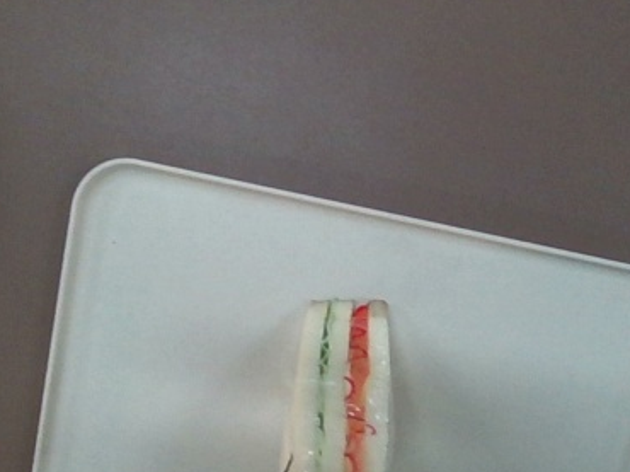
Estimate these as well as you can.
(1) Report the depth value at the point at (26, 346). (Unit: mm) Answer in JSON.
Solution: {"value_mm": 408}
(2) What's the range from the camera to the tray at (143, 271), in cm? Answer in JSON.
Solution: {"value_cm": 40.3}
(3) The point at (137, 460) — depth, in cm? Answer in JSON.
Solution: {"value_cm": 40.8}
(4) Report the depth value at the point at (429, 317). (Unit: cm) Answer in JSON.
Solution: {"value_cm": 40.2}
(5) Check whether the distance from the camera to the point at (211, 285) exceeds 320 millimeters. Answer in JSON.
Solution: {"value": true}
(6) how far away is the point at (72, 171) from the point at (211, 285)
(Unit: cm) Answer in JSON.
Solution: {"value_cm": 10.9}
